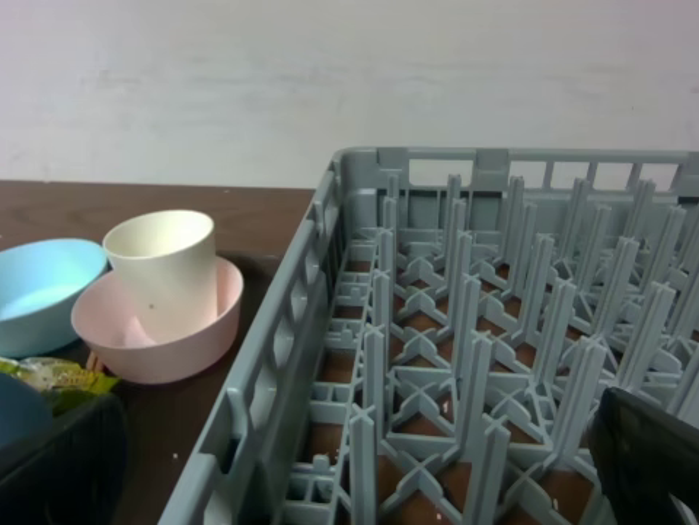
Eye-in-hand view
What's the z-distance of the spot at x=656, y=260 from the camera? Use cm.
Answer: 36.4 centimeters.
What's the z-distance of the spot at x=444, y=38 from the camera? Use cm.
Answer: 51.0 centimeters.
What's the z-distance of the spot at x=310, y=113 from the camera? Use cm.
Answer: 57.4 centimeters.
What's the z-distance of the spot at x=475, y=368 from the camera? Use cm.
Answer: 23.9 centimeters.
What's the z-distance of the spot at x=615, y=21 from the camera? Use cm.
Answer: 47.5 centimeters.
